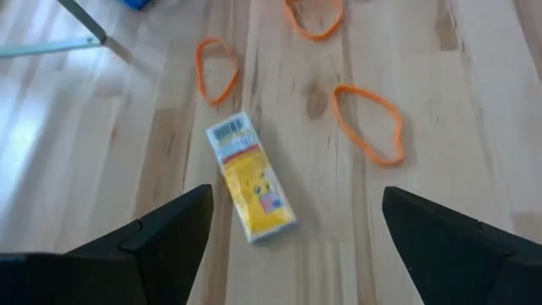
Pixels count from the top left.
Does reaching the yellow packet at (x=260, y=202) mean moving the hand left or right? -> From what I can see, left.
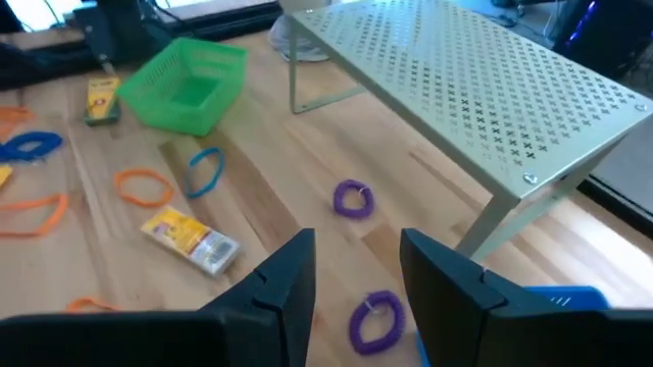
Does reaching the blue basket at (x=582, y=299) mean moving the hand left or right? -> From what I can see, right.
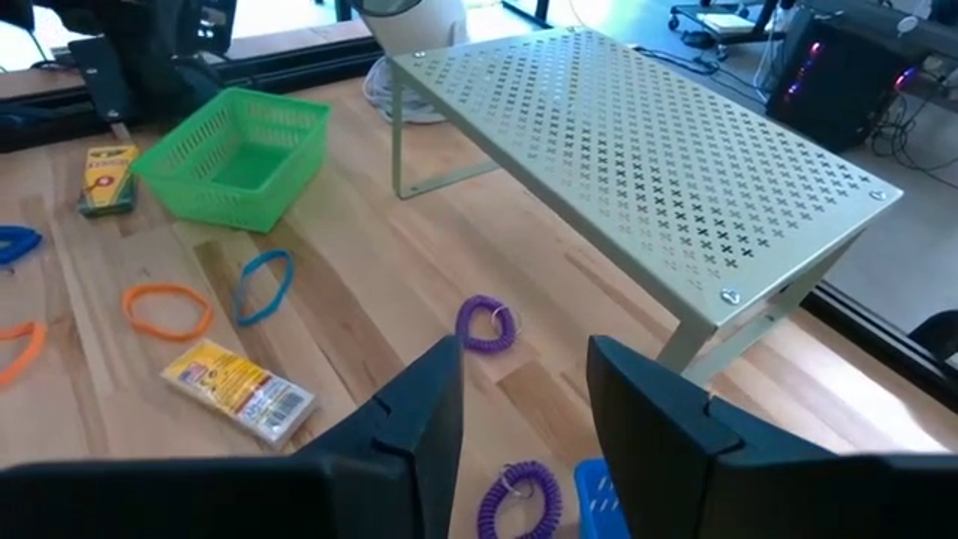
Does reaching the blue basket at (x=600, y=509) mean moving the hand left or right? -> From what I can see, right.
